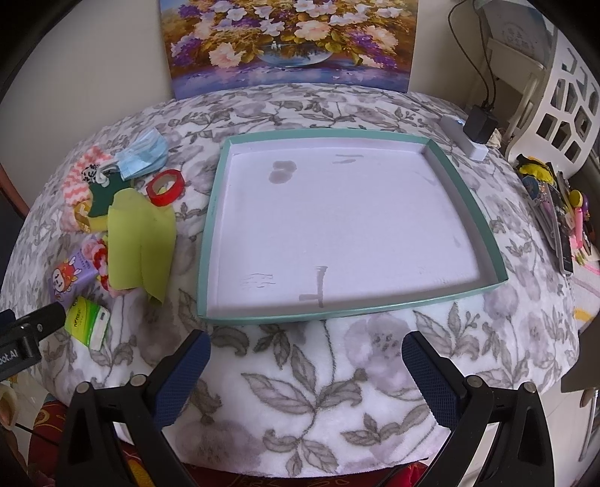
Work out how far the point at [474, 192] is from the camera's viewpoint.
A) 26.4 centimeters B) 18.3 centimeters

A

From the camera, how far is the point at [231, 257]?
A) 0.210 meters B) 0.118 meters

A

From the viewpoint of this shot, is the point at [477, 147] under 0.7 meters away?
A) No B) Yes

B

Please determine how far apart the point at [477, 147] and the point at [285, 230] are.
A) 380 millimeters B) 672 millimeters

A

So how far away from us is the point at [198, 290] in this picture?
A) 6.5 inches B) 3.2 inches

A

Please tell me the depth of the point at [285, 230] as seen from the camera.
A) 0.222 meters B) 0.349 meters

A

